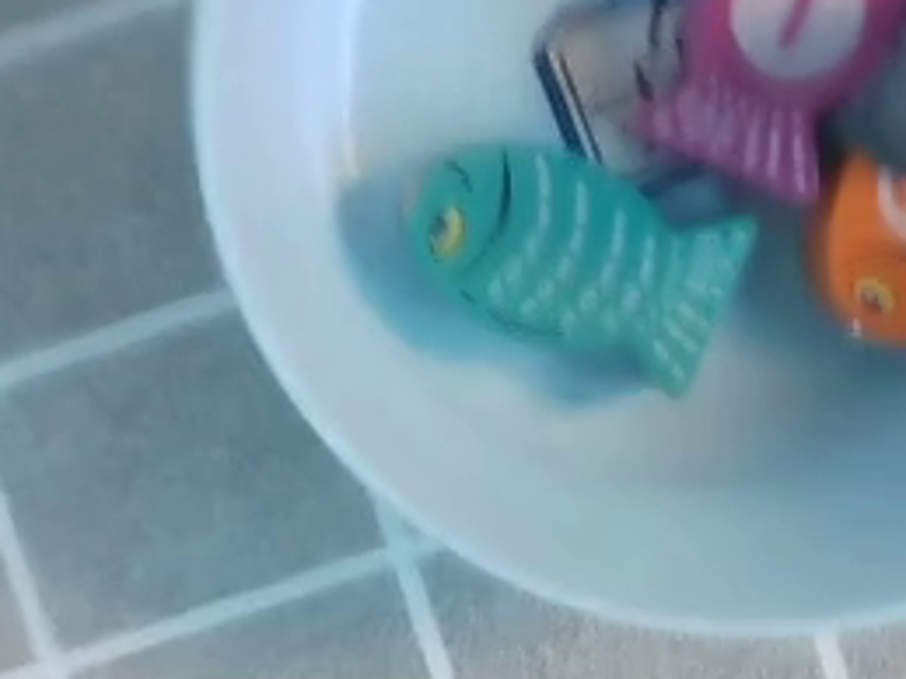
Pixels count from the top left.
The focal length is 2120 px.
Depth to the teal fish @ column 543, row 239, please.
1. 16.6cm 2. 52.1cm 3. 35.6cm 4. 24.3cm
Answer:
4
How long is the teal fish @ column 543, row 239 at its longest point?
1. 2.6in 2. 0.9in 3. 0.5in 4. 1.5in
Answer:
4
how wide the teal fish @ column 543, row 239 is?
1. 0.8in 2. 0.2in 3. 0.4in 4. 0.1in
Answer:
1
